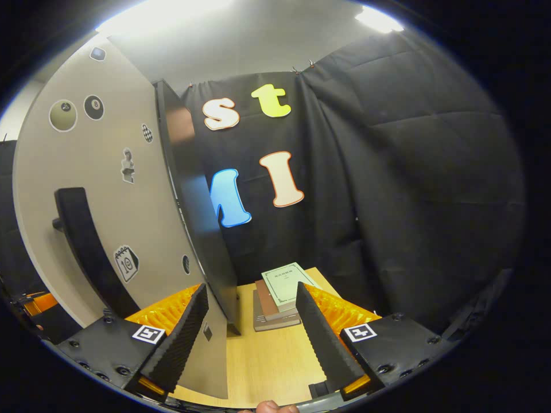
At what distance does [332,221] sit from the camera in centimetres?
91.6

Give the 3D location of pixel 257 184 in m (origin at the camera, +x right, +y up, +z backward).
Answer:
(-0.086, 0.119, -0.879)

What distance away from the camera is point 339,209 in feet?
2.95

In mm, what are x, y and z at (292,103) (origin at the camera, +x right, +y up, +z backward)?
(120, 674, -906)

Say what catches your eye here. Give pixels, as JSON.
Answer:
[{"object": "black handle", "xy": [80, 246]}]

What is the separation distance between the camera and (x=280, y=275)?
0.71m

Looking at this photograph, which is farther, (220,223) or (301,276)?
(220,223)

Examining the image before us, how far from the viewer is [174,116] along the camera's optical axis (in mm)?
370

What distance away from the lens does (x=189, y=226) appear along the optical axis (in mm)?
365

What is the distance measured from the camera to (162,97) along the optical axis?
294 millimetres

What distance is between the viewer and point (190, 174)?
1.478ft

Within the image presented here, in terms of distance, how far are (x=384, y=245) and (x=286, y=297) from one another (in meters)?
0.53

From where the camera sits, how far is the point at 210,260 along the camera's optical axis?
1.410ft

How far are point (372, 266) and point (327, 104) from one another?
3.220 ft

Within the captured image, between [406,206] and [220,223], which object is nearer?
[406,206]

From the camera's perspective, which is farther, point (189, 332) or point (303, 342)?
point (303, 342)

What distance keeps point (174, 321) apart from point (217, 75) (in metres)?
1.25

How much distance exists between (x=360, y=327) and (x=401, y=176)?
0.76 metres
